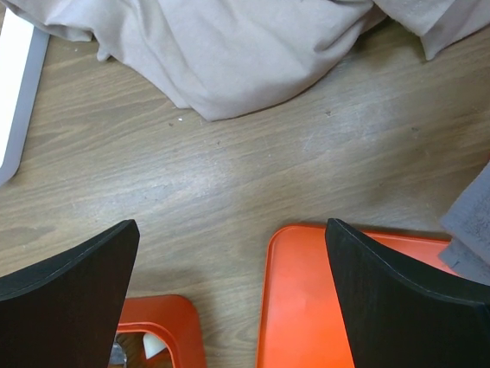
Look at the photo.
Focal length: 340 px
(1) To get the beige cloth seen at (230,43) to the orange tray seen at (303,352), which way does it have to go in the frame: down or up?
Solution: down
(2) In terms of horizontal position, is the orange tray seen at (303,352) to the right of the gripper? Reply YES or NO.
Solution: YES
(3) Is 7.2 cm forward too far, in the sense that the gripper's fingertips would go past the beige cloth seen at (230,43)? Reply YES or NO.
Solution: NO
